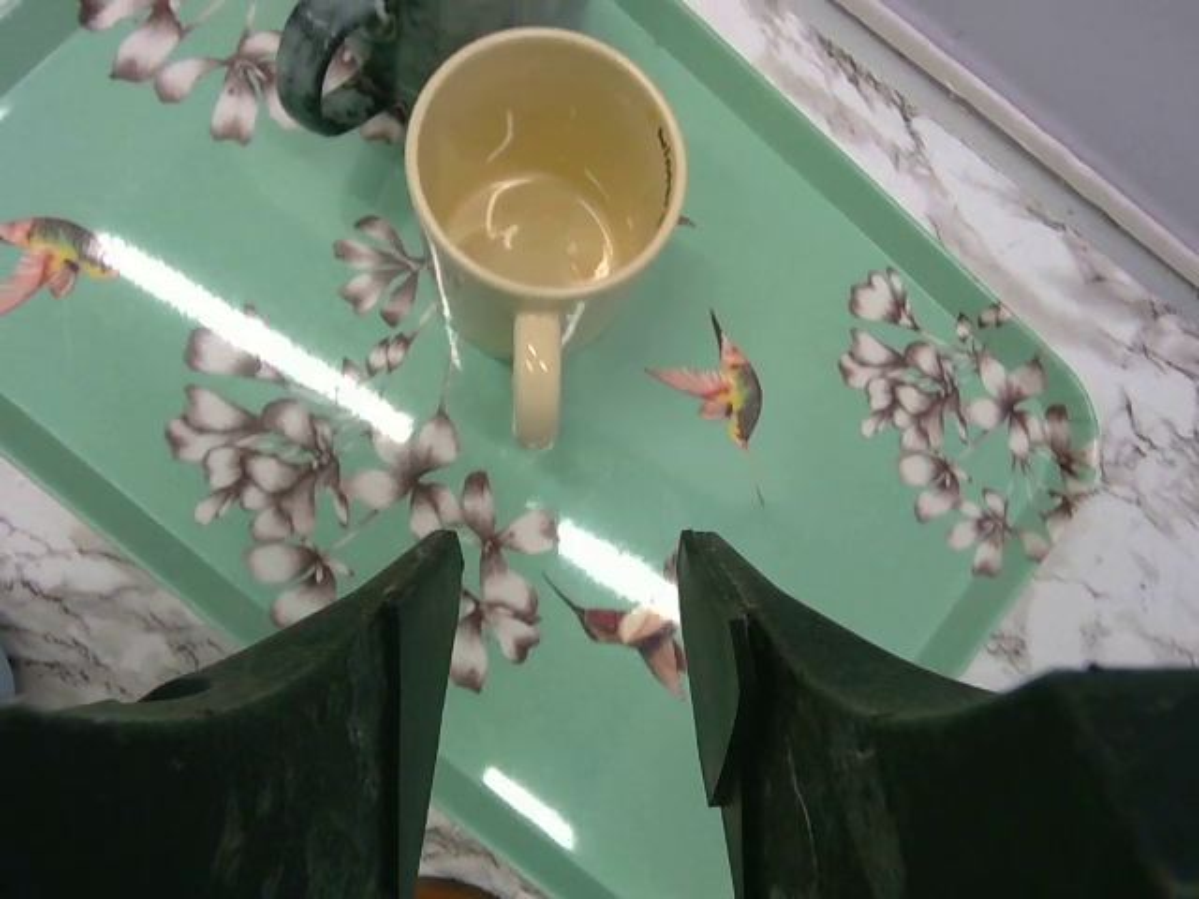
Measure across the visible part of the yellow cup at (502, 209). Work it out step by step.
True span ~ 7.1 cm
Edges: (407, 155), (630, 282)
Span in pixels = sqrt((630 - 407)**2 + (282 - 155)**2) = 257 px
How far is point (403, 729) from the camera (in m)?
0.103
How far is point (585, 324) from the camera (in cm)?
25.9
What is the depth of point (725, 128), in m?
0.323
